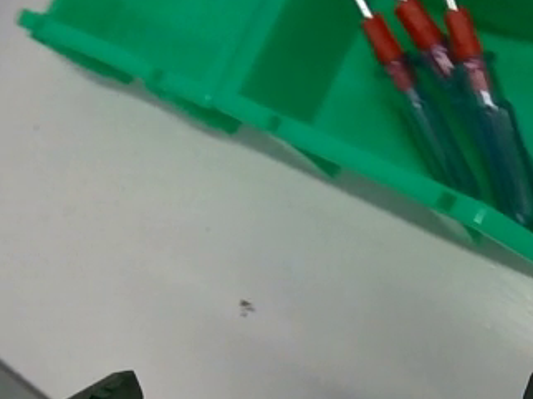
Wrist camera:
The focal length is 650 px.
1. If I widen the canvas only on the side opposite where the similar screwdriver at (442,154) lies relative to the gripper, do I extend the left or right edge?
left
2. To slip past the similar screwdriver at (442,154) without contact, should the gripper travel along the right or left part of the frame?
left
